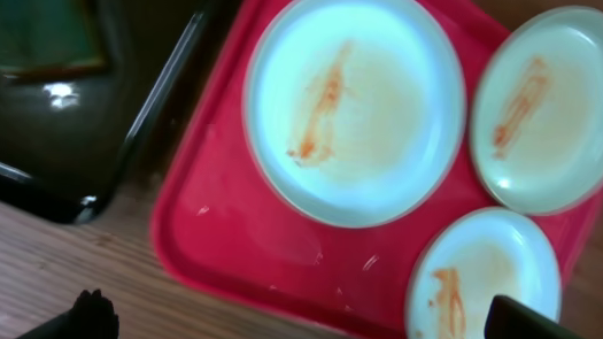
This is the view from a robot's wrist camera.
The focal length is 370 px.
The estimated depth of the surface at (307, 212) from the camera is 29.3cm.
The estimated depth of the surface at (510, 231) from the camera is 35.8cm.
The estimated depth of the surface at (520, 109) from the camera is 34.6cm.
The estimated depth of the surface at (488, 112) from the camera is 33.5cm.
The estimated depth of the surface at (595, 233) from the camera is 41.0cm.
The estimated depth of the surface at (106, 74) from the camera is 25.3cm.
